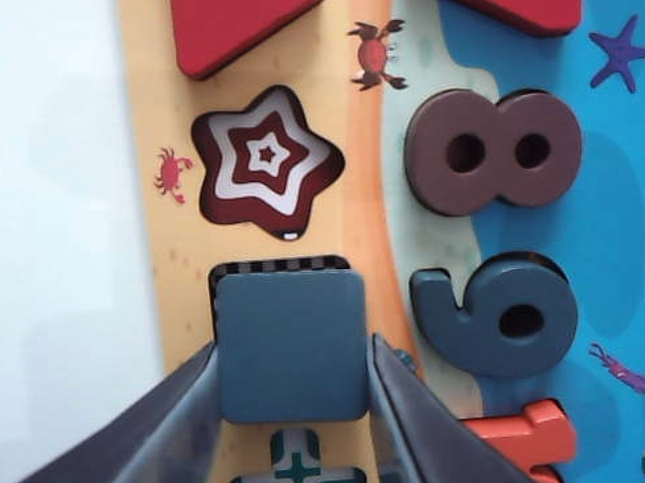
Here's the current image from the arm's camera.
The z-distance from the camera to the board at (x=181, y=292) is 143mm.
The picture puts the spot at (x=313, y=34) at a depth of 133mm.
Going straight from the board at (x=181, y=292) to the spot at (x=596, y=455) covers 114mm.
The segment joining the spot at (x=464, y=254) and the cube at (x=294, y=346) has a length of 48mm.
The cube at (x=294, y=346) is at a depth of 126mm.
The distance separating the spot at (x=635, y=33) and the spot at (x=591, y=114) is roughly 20mm.
The spot at (x=464, y=254) appears at a camera distance of 144mm.
